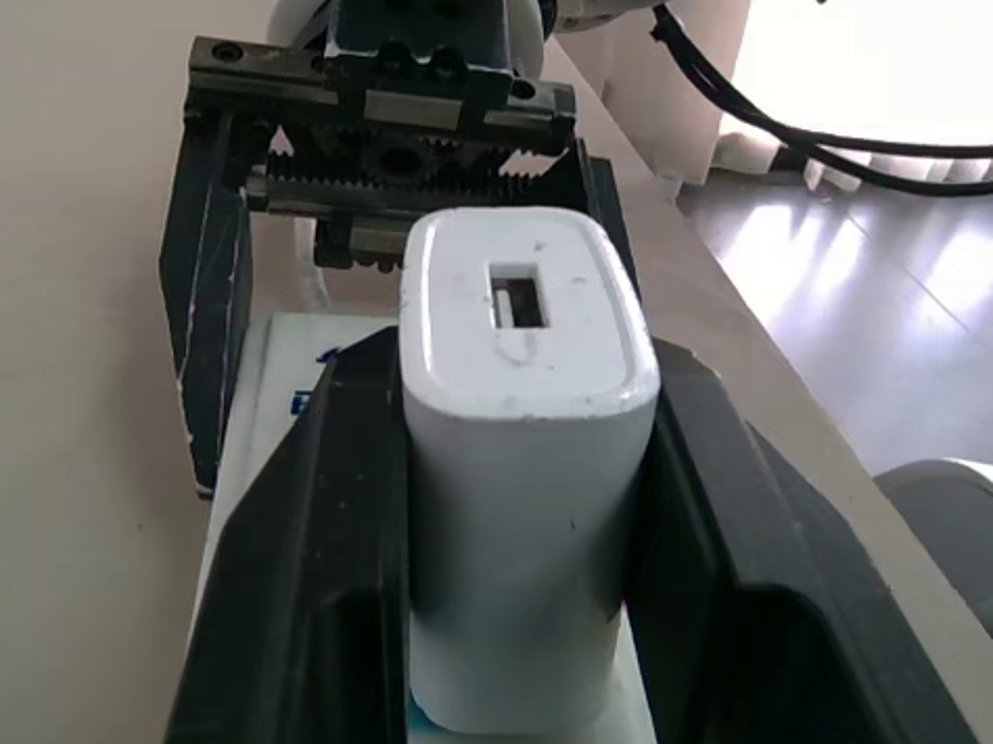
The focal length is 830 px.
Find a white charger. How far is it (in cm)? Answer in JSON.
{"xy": [513, 414], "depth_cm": 6.6}
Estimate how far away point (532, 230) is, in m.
0.089
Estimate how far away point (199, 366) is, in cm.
13.8
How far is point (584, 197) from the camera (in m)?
0.161
